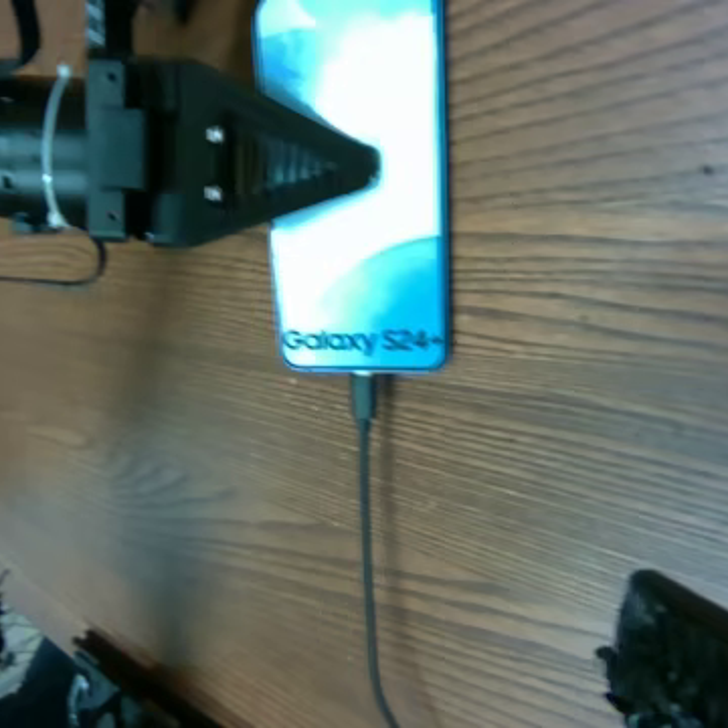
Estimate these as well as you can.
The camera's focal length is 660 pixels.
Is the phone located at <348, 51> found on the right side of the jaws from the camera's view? yes
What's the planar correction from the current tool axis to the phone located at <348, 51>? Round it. Right: 0.01 m, then up: 0.08 m.
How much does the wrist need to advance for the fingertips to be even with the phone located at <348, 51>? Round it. 0.22 m.
